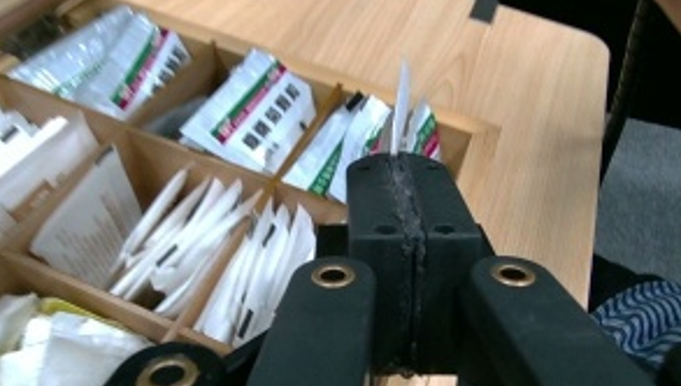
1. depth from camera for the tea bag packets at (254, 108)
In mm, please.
Around 231 mm.
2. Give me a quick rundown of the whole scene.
A black gripper is reaching over a wooden box split into compartments, on a light wood table. The compartments hold lots of flat packets, some plain white and some with green and pink bands. There's grey flooring and some striped fabric off to the right.
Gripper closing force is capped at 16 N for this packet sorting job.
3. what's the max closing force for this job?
The closing force is capped at 16 N.
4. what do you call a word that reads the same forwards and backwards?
A palindrome
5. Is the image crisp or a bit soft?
It's a bit soft and grainy, with fine print on the packets not readable.
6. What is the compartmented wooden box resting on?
It's sitting on a light wood-grain table.
